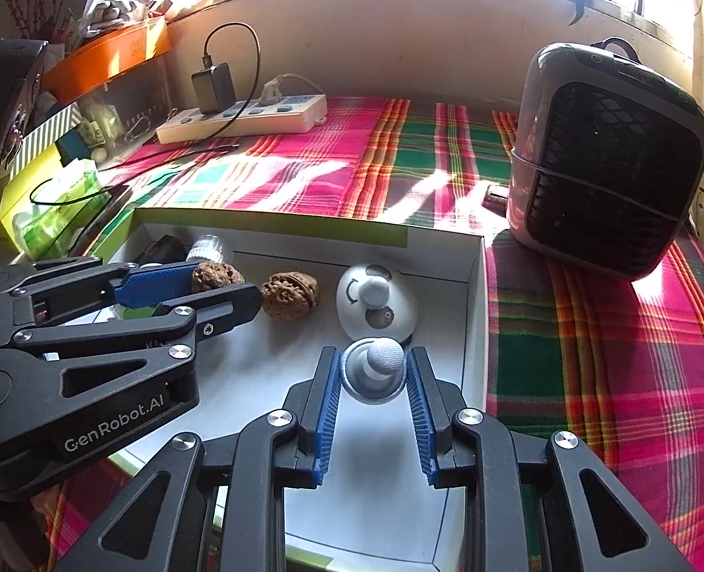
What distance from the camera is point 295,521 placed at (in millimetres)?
100

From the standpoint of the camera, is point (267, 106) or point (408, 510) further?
point (267, 106)

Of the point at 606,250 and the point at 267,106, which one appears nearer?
the point at 606,250

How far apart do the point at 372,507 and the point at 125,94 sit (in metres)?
0.631

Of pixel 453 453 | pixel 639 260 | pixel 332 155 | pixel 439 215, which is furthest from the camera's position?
pixel 332 155

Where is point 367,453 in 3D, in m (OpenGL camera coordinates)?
(0.006, -0.069, -0.118)

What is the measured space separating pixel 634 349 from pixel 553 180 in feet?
0.360

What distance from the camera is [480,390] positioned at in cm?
10.0

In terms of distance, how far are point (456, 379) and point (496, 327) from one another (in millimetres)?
39

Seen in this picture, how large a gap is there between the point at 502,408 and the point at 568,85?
154 millimetres

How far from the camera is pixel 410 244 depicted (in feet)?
0.522

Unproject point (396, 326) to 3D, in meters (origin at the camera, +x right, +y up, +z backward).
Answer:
(0.020, -0.018, -0.141)

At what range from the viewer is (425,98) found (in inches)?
15.83

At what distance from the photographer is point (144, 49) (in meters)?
0.330

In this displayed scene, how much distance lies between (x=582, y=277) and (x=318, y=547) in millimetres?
205

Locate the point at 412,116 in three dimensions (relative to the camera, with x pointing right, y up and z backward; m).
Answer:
(0.071, 0.206, -0.344)

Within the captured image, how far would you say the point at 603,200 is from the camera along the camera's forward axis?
0.408ft

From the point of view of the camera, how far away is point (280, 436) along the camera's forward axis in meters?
0.073

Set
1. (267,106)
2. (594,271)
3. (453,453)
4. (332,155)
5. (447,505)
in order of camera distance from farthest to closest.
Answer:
(267,106)
(332,155)
(594,271)
(447,505)
(453,453)

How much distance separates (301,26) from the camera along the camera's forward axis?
0.364 meters

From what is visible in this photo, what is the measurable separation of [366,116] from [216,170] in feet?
0.618

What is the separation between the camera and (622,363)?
0.125m

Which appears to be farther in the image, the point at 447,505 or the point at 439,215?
the point at 439,215
